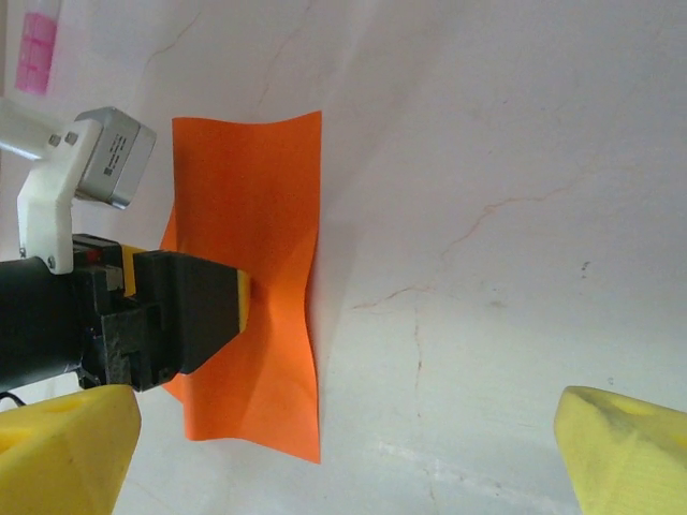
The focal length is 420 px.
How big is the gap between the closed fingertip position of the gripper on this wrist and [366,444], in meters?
0.131

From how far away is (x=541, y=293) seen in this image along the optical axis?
0.164 metres

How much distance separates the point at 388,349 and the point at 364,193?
79mm

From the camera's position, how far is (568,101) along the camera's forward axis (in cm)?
16.0

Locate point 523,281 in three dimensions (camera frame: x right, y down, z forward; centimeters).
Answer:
(7.3, 1.0, 16.8)

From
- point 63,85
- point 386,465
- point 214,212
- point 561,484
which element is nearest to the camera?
point 561,484

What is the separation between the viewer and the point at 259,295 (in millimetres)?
260

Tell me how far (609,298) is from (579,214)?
0.033 m

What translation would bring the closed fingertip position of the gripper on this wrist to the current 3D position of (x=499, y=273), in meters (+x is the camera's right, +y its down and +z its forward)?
(0.064, -0.027, 0.080)

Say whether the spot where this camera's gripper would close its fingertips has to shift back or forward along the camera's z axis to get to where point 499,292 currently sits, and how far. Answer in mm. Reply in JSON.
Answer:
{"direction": "forward", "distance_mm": 80}

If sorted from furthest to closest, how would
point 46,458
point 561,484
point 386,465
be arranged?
point 386,465, point 561,484, point 46,458

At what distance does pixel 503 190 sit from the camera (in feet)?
0.570

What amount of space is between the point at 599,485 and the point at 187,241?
0.933 ft

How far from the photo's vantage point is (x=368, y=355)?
0.693 feet

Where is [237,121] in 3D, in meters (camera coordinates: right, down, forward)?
(-0.069, -0.090, 0.280)

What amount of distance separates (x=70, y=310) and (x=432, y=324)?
0.161 m

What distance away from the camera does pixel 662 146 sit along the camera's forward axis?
14.2cm

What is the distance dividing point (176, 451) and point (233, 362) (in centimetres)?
10.1

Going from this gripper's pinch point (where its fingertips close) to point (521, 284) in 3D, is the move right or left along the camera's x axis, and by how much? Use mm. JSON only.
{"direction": "right", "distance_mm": 71}

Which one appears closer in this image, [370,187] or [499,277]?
[499,277]

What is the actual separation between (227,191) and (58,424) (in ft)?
0.738

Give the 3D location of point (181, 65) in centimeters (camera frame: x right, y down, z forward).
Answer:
(-12.3, -14.8, 32.4)

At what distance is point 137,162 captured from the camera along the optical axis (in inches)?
8.08

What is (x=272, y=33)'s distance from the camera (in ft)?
0.862

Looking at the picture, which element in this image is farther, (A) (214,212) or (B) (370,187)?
(A) (214,212)

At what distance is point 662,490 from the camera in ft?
0.212

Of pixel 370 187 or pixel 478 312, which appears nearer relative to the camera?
pixel 478 312
